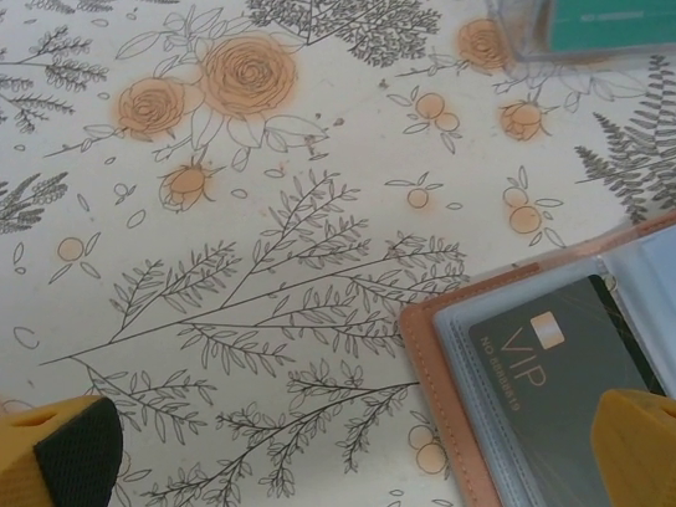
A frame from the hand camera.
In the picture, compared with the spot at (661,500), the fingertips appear higher.
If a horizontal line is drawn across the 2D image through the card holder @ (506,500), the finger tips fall above it.
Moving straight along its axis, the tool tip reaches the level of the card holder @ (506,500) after 4 cm.
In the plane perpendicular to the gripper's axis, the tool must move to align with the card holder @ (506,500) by 5 cm right and 7 cm down.
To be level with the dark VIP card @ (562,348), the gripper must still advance 6 cm.
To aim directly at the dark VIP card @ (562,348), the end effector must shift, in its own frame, down.
